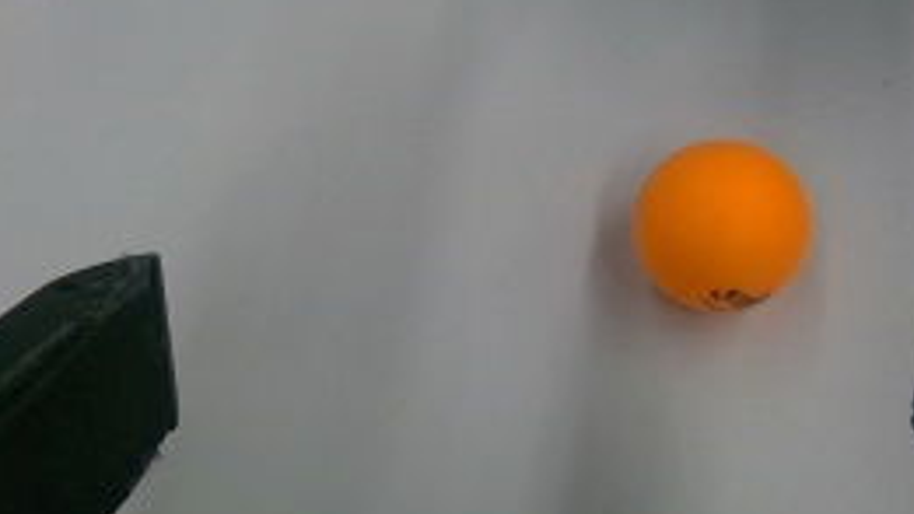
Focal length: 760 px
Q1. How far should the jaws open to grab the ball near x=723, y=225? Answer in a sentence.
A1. The physical width of the ball near x=723, y=225 comes out to 3.9 cm.

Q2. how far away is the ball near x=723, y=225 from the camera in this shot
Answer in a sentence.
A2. The ball near x=723, y=225 sits 16.4 cm from the camera.

